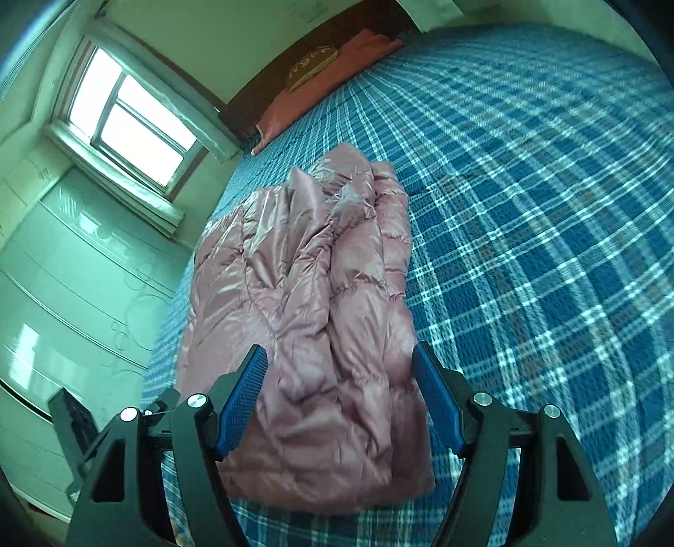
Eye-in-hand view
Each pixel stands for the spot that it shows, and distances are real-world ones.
Operator: Pixel 231,145 from pixel 225,433, distance?
Robot: About 1.91 m.
Operator: So which is further, pixel 543,250 or pixel 225,433?
Robot: Pixel 543,250.
Operator: Distance between pixel 543,250 and pixel 469,402 please
Robot: About 0.14 m.
Operator: Give the depth of pixel 248,96 relative to the camera.
Robot: About 1.37 m.
